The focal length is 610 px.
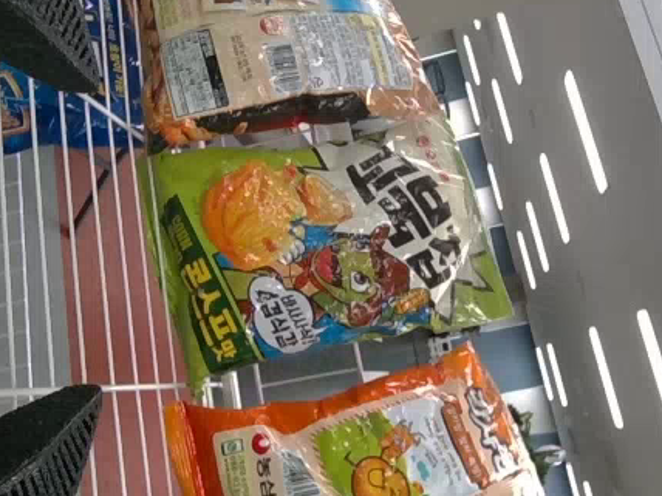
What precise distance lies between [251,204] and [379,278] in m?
0.10

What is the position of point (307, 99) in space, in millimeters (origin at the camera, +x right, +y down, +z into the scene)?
(-16, -97, 394)

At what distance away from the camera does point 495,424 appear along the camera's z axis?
388mm

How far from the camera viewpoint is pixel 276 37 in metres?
0.40

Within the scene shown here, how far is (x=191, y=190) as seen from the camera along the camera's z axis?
40.3 centimetres

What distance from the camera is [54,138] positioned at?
17.31 inches

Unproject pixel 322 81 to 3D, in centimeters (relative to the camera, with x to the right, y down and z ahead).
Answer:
(-0.6, -10.9, 39.5)

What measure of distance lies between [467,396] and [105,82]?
0.34m

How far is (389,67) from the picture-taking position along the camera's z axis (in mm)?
420

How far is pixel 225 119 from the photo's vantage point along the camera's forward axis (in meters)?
0.39

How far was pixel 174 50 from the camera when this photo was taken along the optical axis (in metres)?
0.40

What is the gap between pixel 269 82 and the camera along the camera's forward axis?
15.32 inches

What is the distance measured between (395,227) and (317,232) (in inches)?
2.04

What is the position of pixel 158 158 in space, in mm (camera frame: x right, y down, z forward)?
(-117, -61, 415)

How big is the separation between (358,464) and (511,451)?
106 millimetres

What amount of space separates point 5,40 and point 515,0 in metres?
2.39

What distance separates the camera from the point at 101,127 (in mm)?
449

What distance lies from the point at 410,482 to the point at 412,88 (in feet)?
0.85
